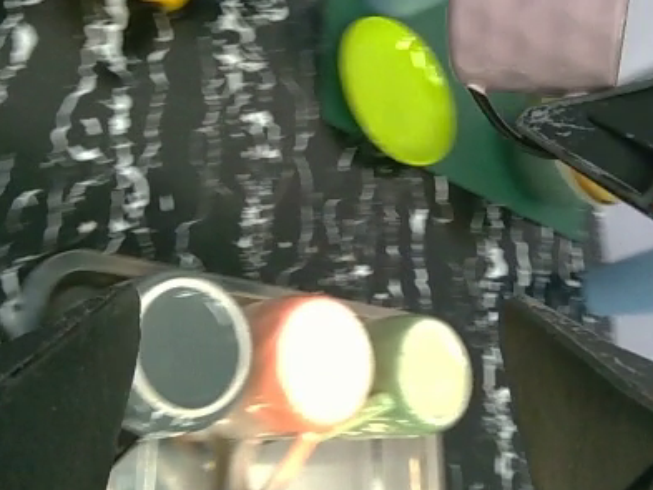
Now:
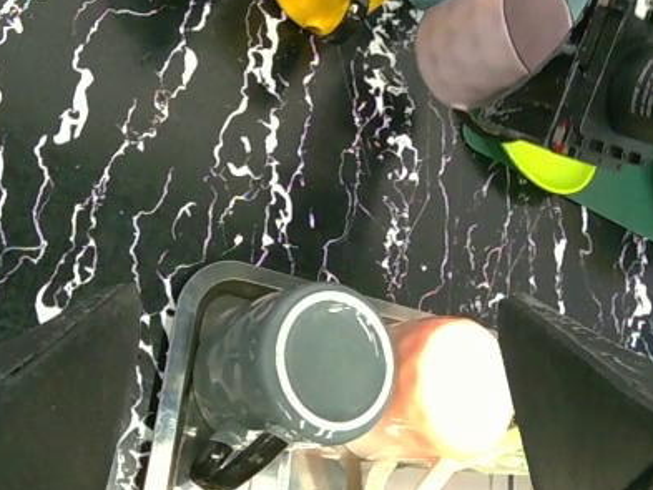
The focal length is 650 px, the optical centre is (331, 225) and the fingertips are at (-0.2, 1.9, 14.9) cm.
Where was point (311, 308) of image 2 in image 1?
[160, 296]
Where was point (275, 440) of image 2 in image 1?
[129, 432]
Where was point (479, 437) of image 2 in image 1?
[339, 408]
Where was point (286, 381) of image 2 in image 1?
[138, 372]
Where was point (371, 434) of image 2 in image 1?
[231, 416]
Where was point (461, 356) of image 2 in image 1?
[321, 332]
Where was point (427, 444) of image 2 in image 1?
[290, 420]
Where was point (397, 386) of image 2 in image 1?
[257, 366]
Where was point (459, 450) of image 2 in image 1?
[321, 423]
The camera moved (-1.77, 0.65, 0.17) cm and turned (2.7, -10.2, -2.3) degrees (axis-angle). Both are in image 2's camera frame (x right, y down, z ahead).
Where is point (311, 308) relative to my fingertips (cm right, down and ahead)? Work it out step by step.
Same point in image 1: (160, 296)
Lens distortion: small
With the camera's turn undone = (160, 296) rotated by (-2.7, 10.2, 2.3) degrees = (276, 320)
Disparity in x = 276 - 311 = -35 px
Pixels from centre = 276 - 331 = -55 px
Depth = (focal length * move right - pixels from centre * move ahead) / disparity = (650 * (-1.77) - (-55) * 0.17) / (-35) = (-1150.5 - (-9.35)) / (-35) = -1141.15 / (-35) = 32.6 cm
Right of the camera = (x - centre x) * depth / focal length = (311 - 331) * 32.6 / 650 = -1.0 cm
Down from the camera = (y - centre y) * depth / focal length = (308 - 225) * 32.6 / 650 = 4.2 cm
From the fingertips = (right, down, depth) - fingertips = (-1.0, 4.2, 32.6) - (-0.2, 1.9, 14.9) = (-0.8, 2.3, 17.7) cm
Between the fingers? no
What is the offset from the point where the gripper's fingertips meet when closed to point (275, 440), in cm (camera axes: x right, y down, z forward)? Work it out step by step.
Same point in image 1: (129, 432)
Lens distortion: small
With the camera's turn undone = (129, 432) rotated by (-2.7, 10.2, 2.3) degrees = (240, 452)
Disparity in x = 240 - 275 = -35 px
Pixels from centre = 240 - 331 = -91 px
Depth = (focal length * move right - pixels from centre * move ahead) / disparity = (650 * (-1.77) - (-91) * 0.17) / (-35) = (-1150.5 - (-15.47)) / (-35) = -1135.03 / (-35) = 32.4 cm
Right of the camera = (x - centre x) * depth / focal length = (275 - 331) * 32.4 / 650 = -2.8 cm
Down from the camera = (y - centre y) * depth / focal length = (440 - 225) * 32.4 / 650 = 10.7 cm
From the fingertips = (right, down, depth) - fingertips = (-2.8, 10.7, 32.4) - (-0.2, 1.9, 14.9) = (-2.6, 8.8, 17.5) cm
Between the fingers? no
